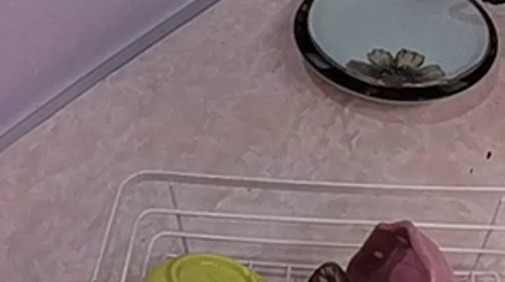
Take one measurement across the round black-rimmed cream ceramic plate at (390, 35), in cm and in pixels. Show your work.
Physical size ≈ 21.5 cm
Edges: (295, 36), (495, 36)
Size in the image = 495 - 295 = 200 px
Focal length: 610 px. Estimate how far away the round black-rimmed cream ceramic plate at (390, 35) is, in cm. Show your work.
Distance = focal length * physical size / size in the image = 610 * 21.5 / 200 = 65.6 cm
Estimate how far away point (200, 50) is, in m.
0.69
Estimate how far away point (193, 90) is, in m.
0.65
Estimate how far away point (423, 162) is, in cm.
57.2
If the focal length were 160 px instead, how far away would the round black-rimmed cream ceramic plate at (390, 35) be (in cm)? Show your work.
Distance = focal length * physical size / size in the image = 160 * 21.5 / 200 = 17.2 cm
